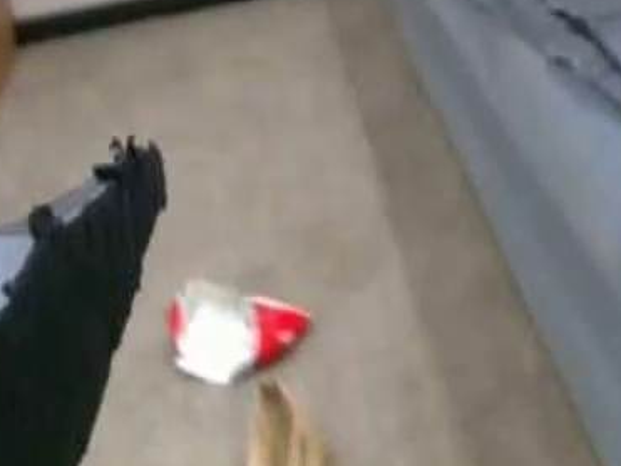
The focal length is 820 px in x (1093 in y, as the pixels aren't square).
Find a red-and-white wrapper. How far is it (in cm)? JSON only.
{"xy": [226, 332], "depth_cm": 92.8}
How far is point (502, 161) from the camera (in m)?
0.92
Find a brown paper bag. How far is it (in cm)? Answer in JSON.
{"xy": [288, 458], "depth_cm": 75.5}
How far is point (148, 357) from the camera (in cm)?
95.7
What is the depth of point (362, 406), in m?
0.87
